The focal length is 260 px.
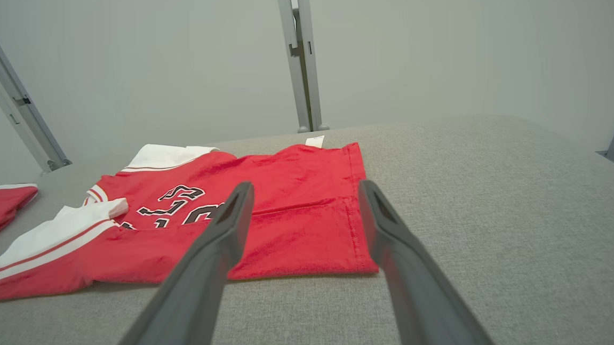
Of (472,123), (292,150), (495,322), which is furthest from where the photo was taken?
(472,123)

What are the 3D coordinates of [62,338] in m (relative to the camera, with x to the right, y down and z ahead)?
(-0.225, 0.154, 0.227)

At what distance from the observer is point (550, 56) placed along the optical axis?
0.74 meters

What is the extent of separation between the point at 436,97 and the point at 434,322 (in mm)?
903

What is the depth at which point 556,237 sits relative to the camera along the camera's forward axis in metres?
0.24

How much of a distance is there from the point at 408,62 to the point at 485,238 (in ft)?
2.22

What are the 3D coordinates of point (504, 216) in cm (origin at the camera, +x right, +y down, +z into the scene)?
(20.0, 4.4, 27.2)

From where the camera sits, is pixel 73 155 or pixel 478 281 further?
pixel 73 155

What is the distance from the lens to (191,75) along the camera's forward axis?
84.6cm

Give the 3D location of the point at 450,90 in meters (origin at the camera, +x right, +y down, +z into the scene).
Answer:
(0.443, -0.251, 0.819)

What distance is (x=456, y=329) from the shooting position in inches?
2.20

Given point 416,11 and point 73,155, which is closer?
point 416,11

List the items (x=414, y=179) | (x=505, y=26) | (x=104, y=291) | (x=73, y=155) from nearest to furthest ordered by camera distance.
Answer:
(x=104, y=291), (x=414, y=179), (x=505, y=26), (x=73, y=155)

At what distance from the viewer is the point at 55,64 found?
0.84 metres

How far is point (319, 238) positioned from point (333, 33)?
689mm

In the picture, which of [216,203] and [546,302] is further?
[216,203]

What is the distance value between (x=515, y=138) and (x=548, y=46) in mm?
575

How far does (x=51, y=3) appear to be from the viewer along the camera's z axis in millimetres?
742

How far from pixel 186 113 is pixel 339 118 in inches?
20.99

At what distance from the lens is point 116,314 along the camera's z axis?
0.779ft

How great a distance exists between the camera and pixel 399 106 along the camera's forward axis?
860 mm

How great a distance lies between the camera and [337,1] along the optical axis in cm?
72.2

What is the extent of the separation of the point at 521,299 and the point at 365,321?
0.396 feet
